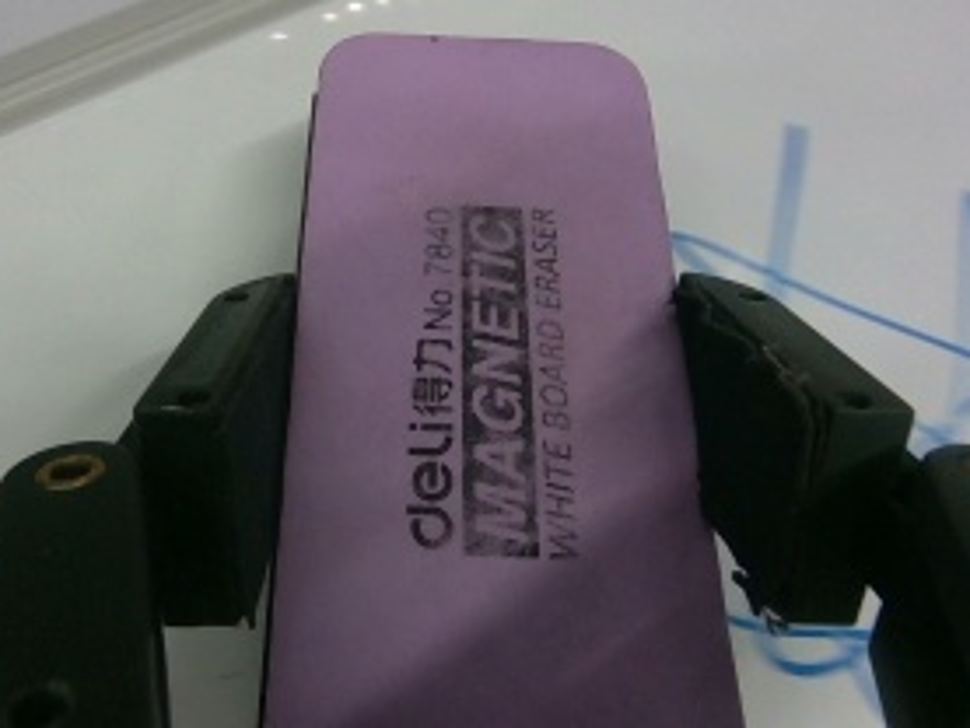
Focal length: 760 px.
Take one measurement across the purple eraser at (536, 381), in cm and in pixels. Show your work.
Physical size ≈ 4.4 cm
Opposite edges: (295, 381), (684, 381)
Apparent size = 684 - 295 = 389 px
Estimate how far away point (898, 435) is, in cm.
6.6
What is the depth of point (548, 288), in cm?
9.1
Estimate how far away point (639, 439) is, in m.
0.084
